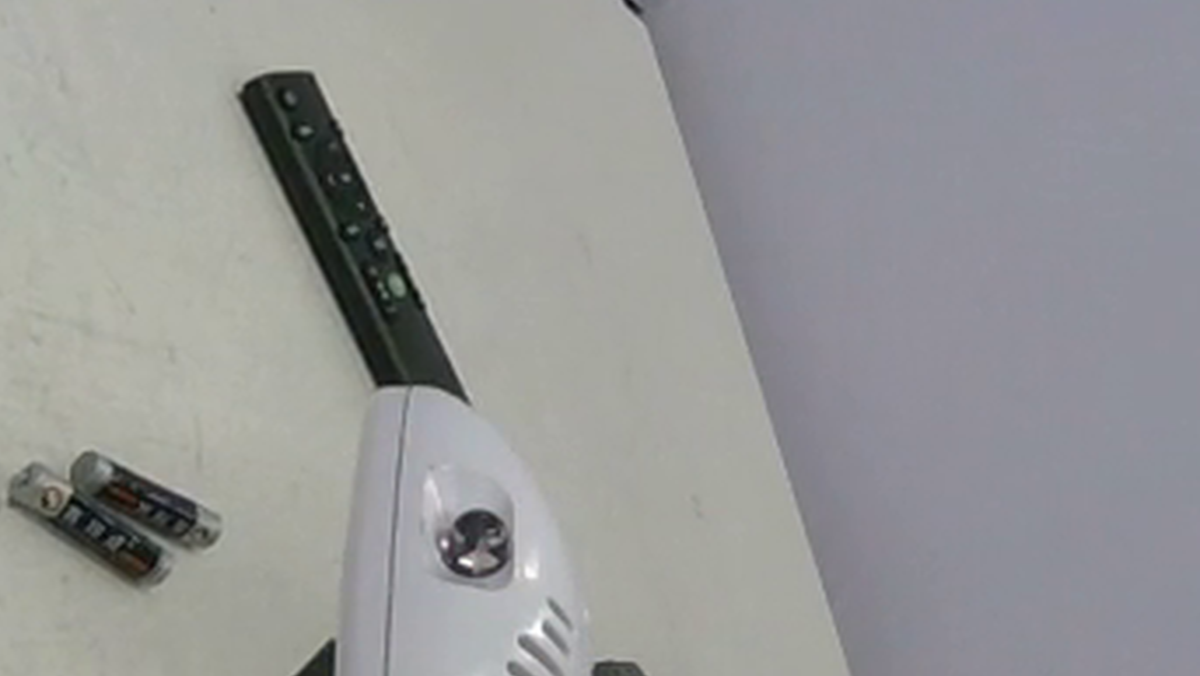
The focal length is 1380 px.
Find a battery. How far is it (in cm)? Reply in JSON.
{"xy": [113, 544], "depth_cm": 32.0}
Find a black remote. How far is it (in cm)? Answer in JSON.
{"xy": [285, 106], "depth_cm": 45.0}
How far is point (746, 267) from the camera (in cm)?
93.9
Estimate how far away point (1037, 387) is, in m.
0.84
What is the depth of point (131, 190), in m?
0.38
